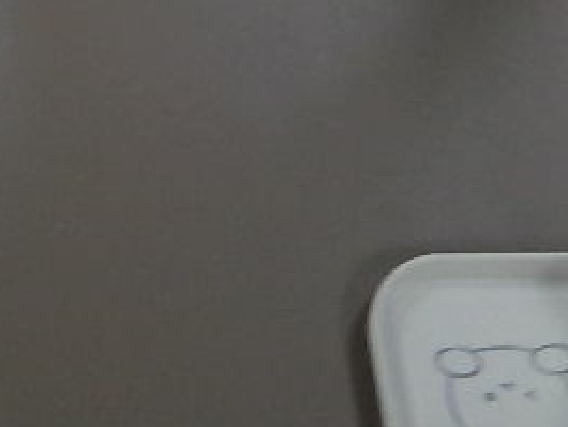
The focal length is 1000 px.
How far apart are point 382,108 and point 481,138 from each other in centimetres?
4.7

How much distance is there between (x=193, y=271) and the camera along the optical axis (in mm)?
408

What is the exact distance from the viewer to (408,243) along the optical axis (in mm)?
435

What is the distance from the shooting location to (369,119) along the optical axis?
454 millimetres

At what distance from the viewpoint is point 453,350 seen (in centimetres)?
42.0

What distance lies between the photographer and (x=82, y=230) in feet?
1.322

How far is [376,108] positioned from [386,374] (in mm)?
122

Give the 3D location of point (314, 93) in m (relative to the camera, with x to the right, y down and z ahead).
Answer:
(0.014, -0.054, 0.452)

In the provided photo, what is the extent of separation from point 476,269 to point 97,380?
6.47 inches

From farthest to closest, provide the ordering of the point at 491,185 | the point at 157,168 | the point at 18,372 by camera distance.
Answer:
the point at 491,185 → the point at 157,168 → the point at 18,372

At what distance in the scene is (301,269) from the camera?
0.419m

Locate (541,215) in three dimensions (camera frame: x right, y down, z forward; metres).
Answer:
(0.113, 0.000, 0.455)

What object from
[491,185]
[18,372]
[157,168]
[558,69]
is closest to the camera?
[18,372]

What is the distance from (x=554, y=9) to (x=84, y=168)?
248 millimetres

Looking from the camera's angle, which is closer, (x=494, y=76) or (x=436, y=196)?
(x=436, y=196)

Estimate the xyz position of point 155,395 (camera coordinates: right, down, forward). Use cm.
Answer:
(-4.9, 6.9, 38.6)

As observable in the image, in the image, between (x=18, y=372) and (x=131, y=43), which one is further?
(x=131, y=43)

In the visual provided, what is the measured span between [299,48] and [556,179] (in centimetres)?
13.0

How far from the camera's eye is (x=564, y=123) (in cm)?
47.6

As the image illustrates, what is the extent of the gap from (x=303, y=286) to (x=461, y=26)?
0.518 ft

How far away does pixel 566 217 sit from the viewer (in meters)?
0.457

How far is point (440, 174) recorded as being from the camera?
451 mm

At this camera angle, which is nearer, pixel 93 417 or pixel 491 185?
pixel 93 417
